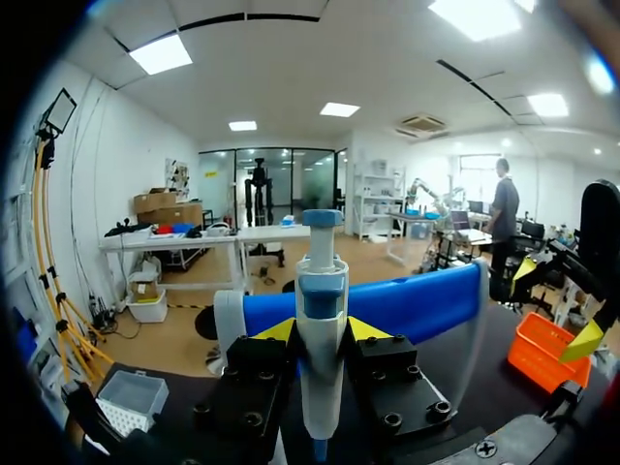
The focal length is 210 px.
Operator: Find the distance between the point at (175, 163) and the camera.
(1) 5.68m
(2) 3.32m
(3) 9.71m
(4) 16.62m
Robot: 2
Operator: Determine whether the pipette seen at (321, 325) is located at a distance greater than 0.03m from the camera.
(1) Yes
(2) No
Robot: 1
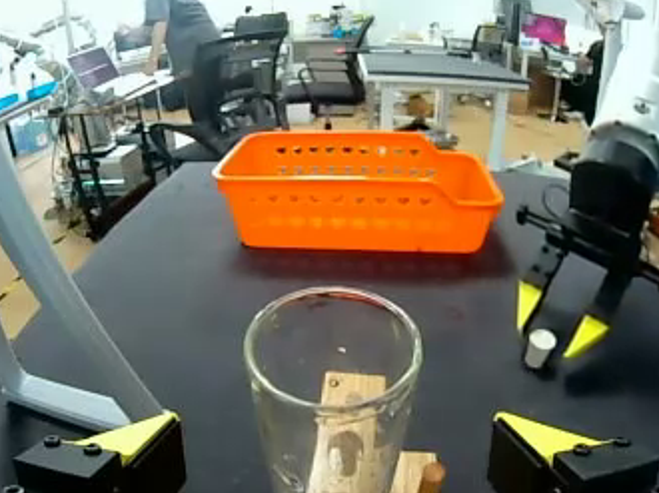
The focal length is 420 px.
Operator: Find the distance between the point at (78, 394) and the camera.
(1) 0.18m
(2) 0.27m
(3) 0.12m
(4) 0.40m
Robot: 2
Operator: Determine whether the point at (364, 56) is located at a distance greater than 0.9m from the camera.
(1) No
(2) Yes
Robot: 2
